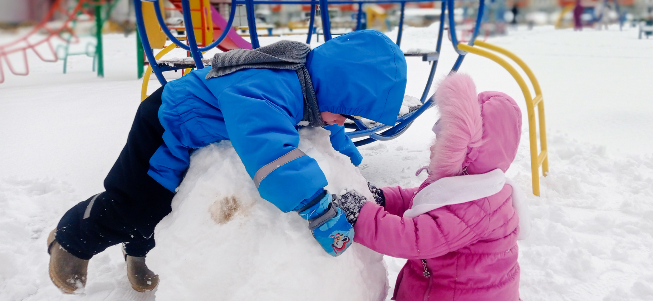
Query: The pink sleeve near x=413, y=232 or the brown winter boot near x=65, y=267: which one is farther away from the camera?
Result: the brown winter boot
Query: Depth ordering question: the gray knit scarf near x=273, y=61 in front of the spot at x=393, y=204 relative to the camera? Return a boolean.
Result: true
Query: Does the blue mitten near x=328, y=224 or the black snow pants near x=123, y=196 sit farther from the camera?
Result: the black snow pants
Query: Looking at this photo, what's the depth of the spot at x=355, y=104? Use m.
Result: around 1.30 meters
